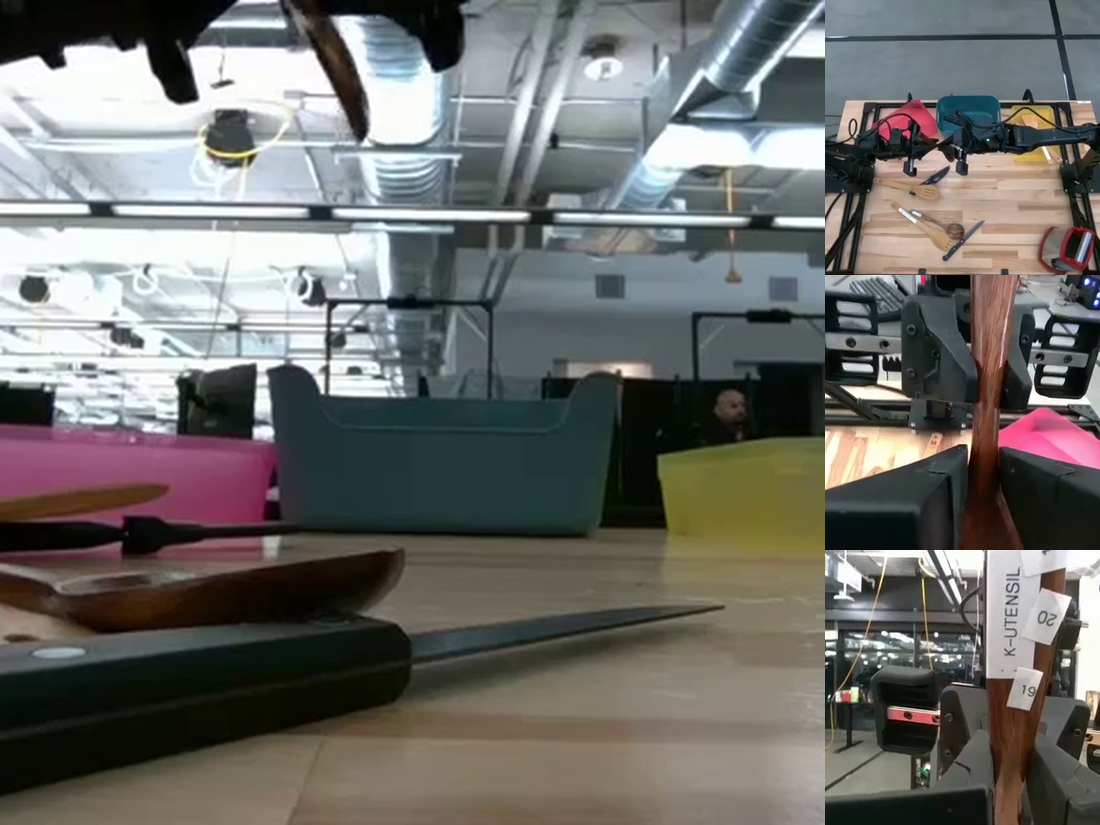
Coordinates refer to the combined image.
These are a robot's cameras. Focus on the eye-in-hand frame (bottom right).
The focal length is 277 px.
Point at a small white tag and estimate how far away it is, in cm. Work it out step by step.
Position in the image: (1048, 616)
Endpoints: (1036, 641), (1056, 592)
Size in the image = sqrt((1056 - 1036)**2 + (641 - 592)**2) = 53 px
True size ~ 1.3 cm
Depth = focal length * true size / size in the image = 277 * 1.3 / 53 = 6.8 cm
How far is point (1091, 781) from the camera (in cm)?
6.7
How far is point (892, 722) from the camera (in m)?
0.192
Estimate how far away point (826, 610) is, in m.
4.441
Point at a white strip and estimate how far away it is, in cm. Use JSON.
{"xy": [1001, 612], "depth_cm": 7.1}
